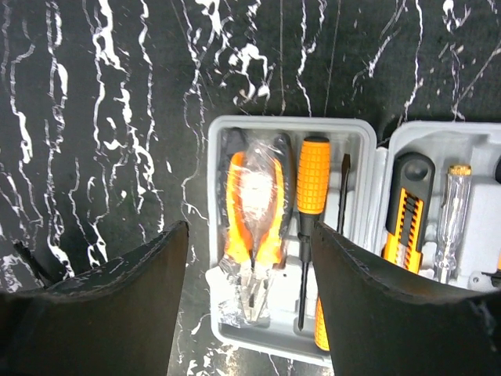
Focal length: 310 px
Only counting the approach direction, the screwdriver at (x=315, y=149) is forward of the fingertip plane by 0.078 meters.
In the left-right direction, the screwdriver at (x=315, y=149) is displaced from the claw by 0.045 meters to the right.
